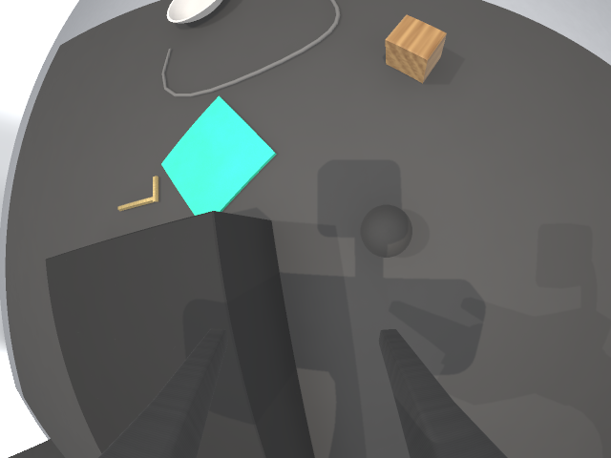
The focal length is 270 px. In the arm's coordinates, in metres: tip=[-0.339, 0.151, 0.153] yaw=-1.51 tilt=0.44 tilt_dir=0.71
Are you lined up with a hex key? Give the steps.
Hex key: at (144, 200)
Where the gripper would land: (340, 291)
Offset right in the picture ≈ -0.174 m
Offset up in the picture ≈ 0.067 m
Picture right, in the arm's axes = (cos(yaw), sin(yaw)) = (cos(-1.51), sin(-1.51)) = (0.061, -0.998)
Picture up, in the arm's axes = (-sin(yaw), cos(yaw)) = (0.998, 0.061)
Move = offset right · picture right + offset up · picture up = -0.174 · (0.061, -0.998) + 0.067 · (0.998, 0.061) = (0.056, 0.178) m
New position = tip + move = (-0.339, 0.151) + (0.056, 0.178) = (-0.283, 0.329) m
Distance to move = √(0.056² + 0.178²) = 0.187 m
Lined up (within 0.02 m)? 0.187 ≥ 0.02, so no
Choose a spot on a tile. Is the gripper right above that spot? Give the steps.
Tile: at (216, 158)
Where the gripper would land: (340, 291)
Offset right in the picture ≈ -0.095 m
Offset up in the picture ≈ 0.096 m
Picture right, in the arm's axes = (cos(yaw), sin(yaw)) = (cos(-1.51), sin(-1.51)) = (0.061, -0.998)
Picture up, in the arm's axes = (-sin(yaw), cos(yaw)) = (0.998, 0.061)
Move = offset right · picture right + offset up · picture up = -0.095 · (0.061, -0.998) + 0.096 · (0.998, 0.061) = (0.090, 0.101) m
New position = tip + move = (-0.339, 0.151) + (0.090, 0.101) = (-0.249, 0.252) m
Distance to move = √(0.090² + 0.101²) = 0.135 m
Lined up (within 0.02 m)? 0.135 ≥ 0.02, so no
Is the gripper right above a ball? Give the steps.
Ball: at (386, 231)
Where the gripper would land: (340, 291)
Offset right in the picture ≈ 0.028 m
Offset up in the picture ≈ 0.038 m
Picture right, in the arm's axes = (cos(yaw), sin(yaw)) = (cos(-1.51), sin(-1.51)) = (0.061, -0.998)
Picture up, in the arm's axes = (-sin(yaw), cos(yaw)) = (0.998, 0.061)
Move = offset right · picture right + offset up · picture up = 0.028 · (0.061, -0.998) + 0.038 · (0.998, 0.061) = (0.040, -0.026) m
New position = tip + move = (-0.339, 0.151) + (0.040, -0.026) = (-0.299, 0.125) m
Distance to move = √(0.040² + (-0.026)²) = 0.048 m
Lined up (within 0.02 m)? 0.048 ≥ 0.02, so no
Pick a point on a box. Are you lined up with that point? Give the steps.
Box: at (161, 316)
Where the gripper would land: (340, 291)
Offset right in the picture ≈ -0.083 m
Offset up in the picture ≈ -0.008 m
Picture right, in the arm's axes = (cos(yaw), sin(yaw)) = (cos(-1.51), sin(-1.51)) = (0.061, -0.998)
Picture up, in the arm's axes = (-sin(yaw), cos(yaw)) = (0.998, 0.061)
Move = offset right · picture right + offset up · picture up = -0.083 · (0.061, -0.998) + (-0.008) · (0.998, 0.061) = (-0.013, 0.082) m
New position = tip + move = (-0.339, 0.151) + (-0.013, 0.082) = (-0.352, 0.233) m
Distance to move = √((-0.013)² + 0.082²) = 0.083 m
Lined up (within 0.02 m)? 0.083 ≥ 0.02, so no
